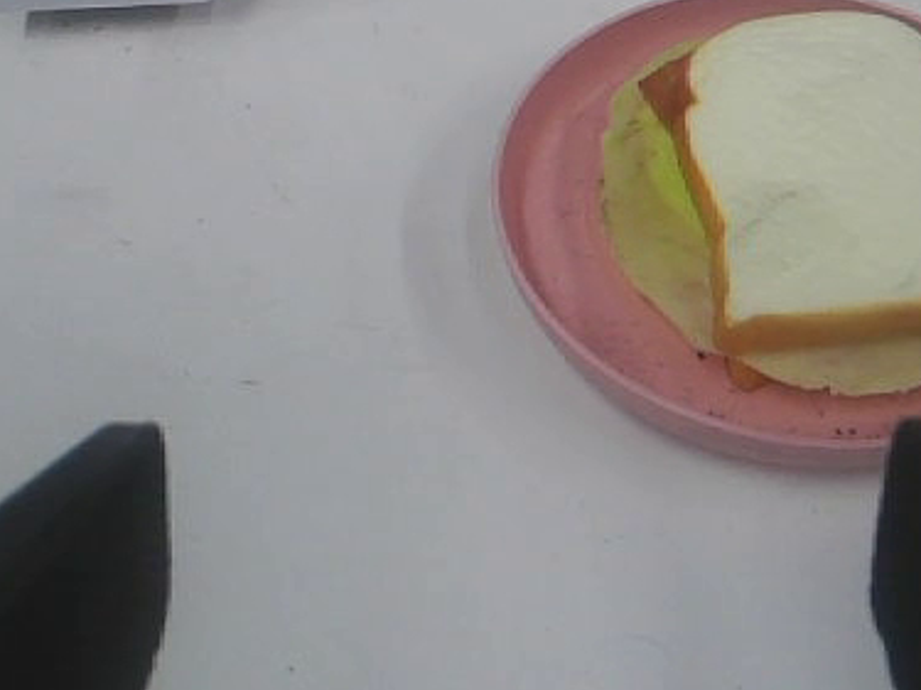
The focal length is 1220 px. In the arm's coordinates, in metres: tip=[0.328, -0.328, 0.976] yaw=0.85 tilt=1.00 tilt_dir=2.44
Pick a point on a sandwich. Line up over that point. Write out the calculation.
Sandwich: at (846, 202)
Going straight down, the gripper lands: below the image
Offset right in the image ≈ 0.106 m
Offset up in the image ≈ 0.189 m
Image right, in the arm's axes = (cos(yaw), sin(yaw)) = (cos(0.85), sin(0.85)) = (0.660, 0.751)
Image up, in the arm's axes = (-sin(yaw), cos(yaw)) = (-0.751, 0.660)
Move = offset right × image right + offset up × image up = 0.106 × (0.660, 0.751) + 0.189 × (-0.751, 0.660) = (-0.072, 0.204) m
New position = tip + move = (0.328, -0.328) + (-0.072, 0.204) = (0.256, -0.124) m
Length of the move = √((-0.072)² + 0.204²) = 0.216 m
Already lined up (within 0.02 m)? 0.216 ≥ 0.02, so no
